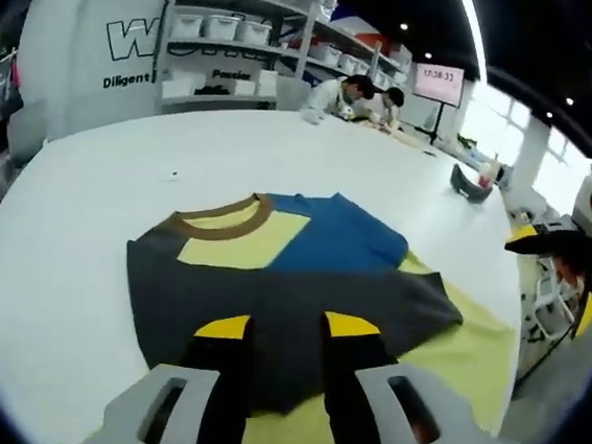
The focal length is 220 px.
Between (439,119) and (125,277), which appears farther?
(439,119)

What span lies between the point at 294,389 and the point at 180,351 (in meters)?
0.085

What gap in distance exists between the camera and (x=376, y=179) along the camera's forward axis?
1.582ft

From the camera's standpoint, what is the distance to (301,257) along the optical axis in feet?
0.766

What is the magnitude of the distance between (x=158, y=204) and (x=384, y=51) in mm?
5003

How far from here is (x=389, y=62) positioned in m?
2.881

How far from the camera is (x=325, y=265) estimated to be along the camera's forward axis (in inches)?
9.04

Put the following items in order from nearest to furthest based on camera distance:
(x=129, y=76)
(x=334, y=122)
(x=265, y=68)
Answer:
(x=334, y=122), (x=129, y=76), (x=265, y=68)

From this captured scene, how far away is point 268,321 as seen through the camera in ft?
0.536

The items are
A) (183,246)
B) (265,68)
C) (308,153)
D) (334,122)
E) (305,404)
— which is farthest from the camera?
(265,68)

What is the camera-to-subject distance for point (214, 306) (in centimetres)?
16.3

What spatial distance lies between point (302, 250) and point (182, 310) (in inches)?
5.53

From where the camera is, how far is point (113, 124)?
553 millimetres

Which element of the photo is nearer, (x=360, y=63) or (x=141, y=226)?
(x=141, y=226)

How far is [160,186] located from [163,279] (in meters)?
0.188

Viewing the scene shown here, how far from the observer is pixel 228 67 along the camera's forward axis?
2.068 m

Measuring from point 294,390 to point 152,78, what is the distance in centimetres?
261.7

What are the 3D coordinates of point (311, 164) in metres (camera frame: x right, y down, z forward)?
(0.034, -0.124, 0.468)

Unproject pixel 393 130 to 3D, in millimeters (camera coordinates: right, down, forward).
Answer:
(715, -666, 1411)

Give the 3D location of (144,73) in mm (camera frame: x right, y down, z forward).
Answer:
(-1539, -1510, 1476)

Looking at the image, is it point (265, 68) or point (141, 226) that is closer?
point (141, 226)

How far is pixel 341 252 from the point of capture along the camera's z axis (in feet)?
0.826

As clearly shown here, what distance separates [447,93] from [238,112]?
1685 millimetres
